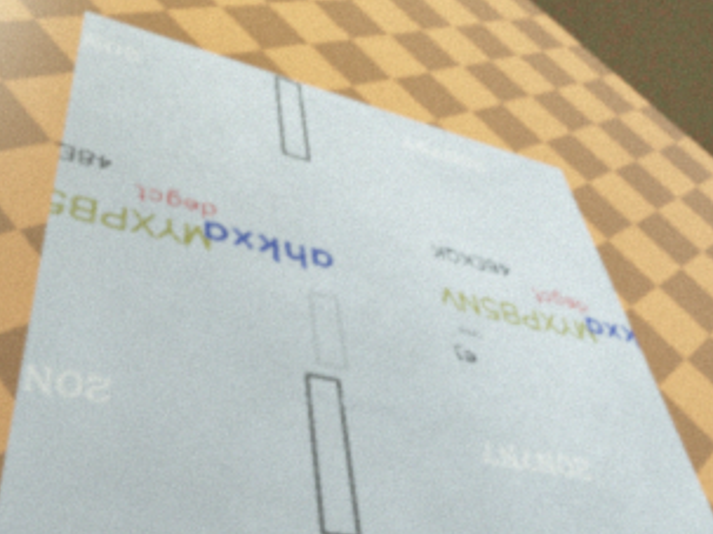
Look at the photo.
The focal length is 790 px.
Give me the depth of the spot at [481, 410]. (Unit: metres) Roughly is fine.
Around 0.23 metres.
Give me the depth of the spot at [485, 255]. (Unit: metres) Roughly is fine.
Around 0.29 metres.
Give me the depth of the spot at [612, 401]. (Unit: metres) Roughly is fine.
Around 0.27 metres.
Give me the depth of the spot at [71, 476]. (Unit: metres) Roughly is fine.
Around 0.16 metres.
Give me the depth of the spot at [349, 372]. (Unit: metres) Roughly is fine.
Around 0.22 metres.
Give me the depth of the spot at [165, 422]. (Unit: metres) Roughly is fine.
Around 0.18 metres.
